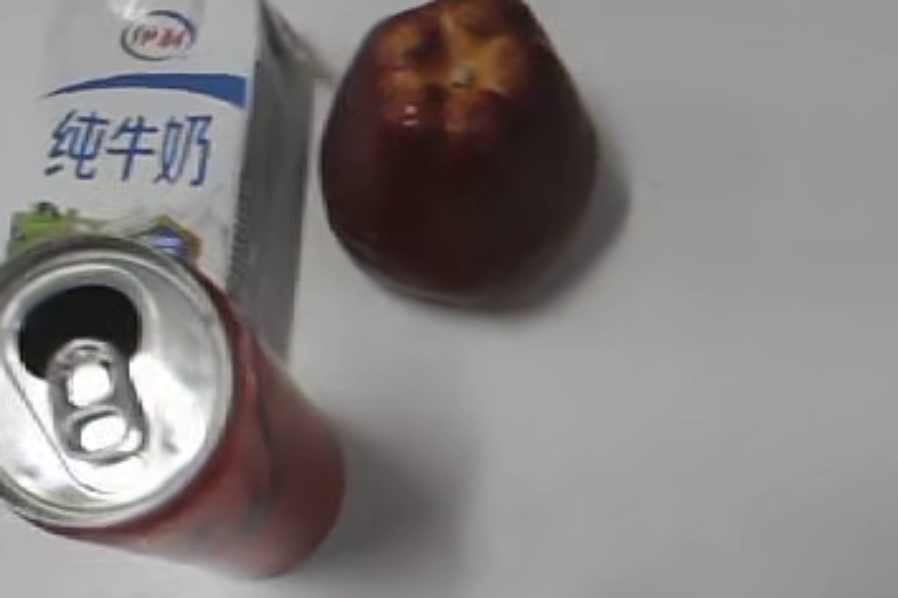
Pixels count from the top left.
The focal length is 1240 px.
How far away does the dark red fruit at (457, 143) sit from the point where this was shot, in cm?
Approx. 28.6 centimetres
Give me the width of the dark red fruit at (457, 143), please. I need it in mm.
Approx. 69 millimetres
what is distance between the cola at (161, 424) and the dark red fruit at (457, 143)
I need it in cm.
Approx. 11.2 centimetres
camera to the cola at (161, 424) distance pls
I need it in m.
Approx. 0.217 metres
